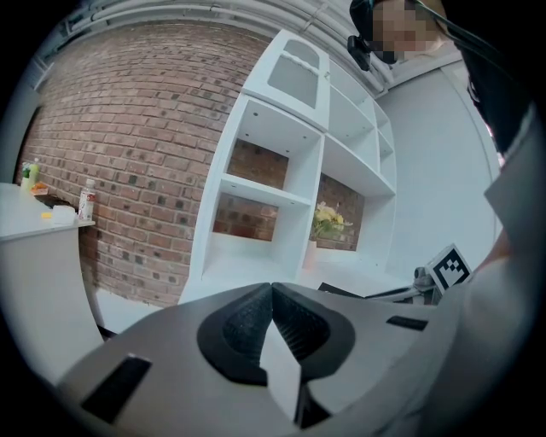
What's the depth to the spot at pixel <287, 244>? (Unit: millimetres) 429 millimetres
Compare the spot at pixel <289, 96> with the spot at pixel <328, 247>: which one is closer to the camera? the spot at pixel <289, 96>
How far would I have to move to get from the spot at pixel <289, 96> to the spot at pixel <181, 282> in a straight line? (Unit: millimetres) 855 millimetres
what is distance between the spot at pixel <165, 259> and the spot at pixel <193, 132>
(Unit: millimetres) 597 millimetres
What's the 3D distance the spot at pixel <190, 147> to the spot at pixel <328, 247>? (Unit: millimetres) 984 millimetres
Looking at this photo, what's the depth of the spot at pixel <165, 259>? (Unit: millimetres) 469 millimetres
At what distance from the camera does the spot at pixel <181, 282> appear? (Unit: millimetres) 498 millimetres
